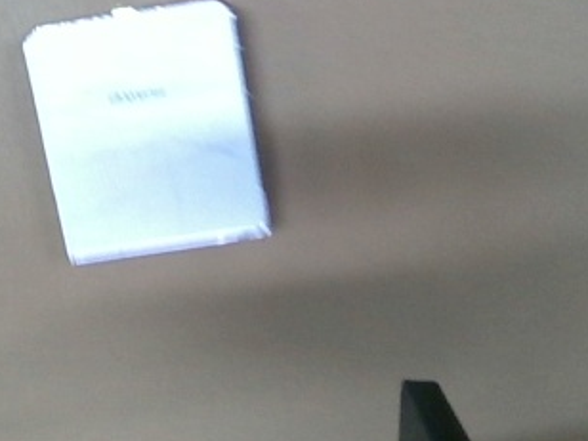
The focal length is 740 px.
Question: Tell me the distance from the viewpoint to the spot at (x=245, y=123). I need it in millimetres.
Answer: 262

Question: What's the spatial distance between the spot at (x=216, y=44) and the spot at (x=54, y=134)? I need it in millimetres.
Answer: 67

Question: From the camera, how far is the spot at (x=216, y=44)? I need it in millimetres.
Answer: 255

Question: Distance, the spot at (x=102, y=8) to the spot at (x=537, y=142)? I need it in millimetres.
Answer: 167

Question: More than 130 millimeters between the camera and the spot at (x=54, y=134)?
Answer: yep

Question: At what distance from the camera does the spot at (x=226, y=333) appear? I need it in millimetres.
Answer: 291

